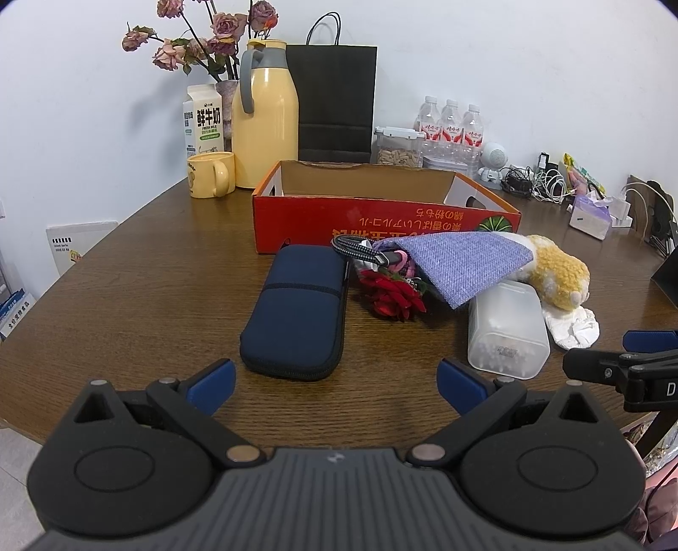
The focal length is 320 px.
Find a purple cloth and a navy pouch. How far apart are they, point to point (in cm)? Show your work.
Purple cloth: pixel (462, 262), depth: about 24.9 cm
Navy pouch: pixel (293, 335), depth: about 21.6 cm
Offset across the image: about 14.5 cm
Depth offset = 24.9 - 21.6 = 3.3 cm
Distance = sqrt(offset across the image^2 + depth offset^2) = sqrt(14.5^2 + 3.3^2) = 14.9 cm
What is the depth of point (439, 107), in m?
0.740
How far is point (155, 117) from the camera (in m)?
0.718
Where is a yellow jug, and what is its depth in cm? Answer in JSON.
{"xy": [265, 100], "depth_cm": 51.5}
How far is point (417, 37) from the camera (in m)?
0.634
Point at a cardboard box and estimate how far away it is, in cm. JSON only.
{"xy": [304, 203], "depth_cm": 33.1}
